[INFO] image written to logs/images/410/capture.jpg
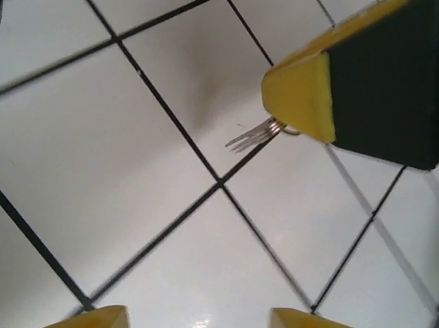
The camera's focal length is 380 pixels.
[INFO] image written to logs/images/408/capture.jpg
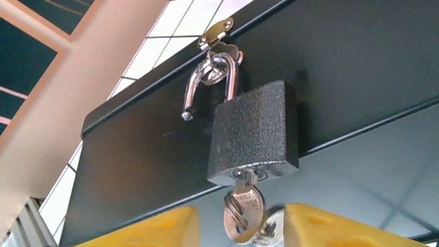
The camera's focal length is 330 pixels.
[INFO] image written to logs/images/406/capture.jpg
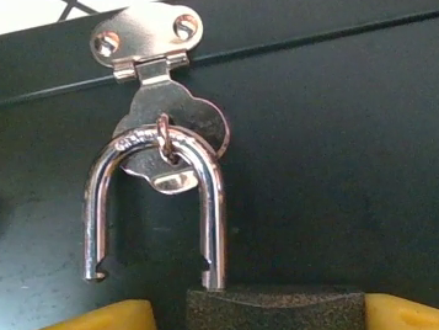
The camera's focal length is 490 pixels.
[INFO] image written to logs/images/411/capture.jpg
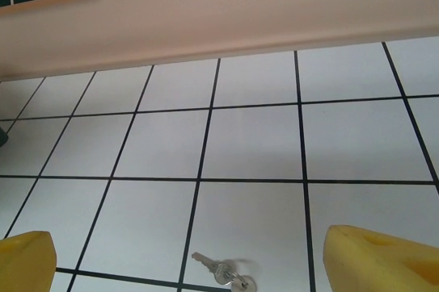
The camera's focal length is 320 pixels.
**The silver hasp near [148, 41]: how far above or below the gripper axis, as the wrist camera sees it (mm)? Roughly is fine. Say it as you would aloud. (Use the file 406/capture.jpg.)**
Up by forty millimetres.

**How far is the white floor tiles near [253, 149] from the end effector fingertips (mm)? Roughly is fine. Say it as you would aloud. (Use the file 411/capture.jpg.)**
Two hundred forty-five millimetres.

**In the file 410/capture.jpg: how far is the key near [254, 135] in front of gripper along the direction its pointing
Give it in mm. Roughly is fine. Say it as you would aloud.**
One hundred sixty-six millimetres.

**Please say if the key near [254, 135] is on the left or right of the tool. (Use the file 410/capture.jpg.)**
Right.

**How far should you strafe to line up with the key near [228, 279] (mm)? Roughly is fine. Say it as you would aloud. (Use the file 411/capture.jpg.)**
Right by thirty-six millimetres.

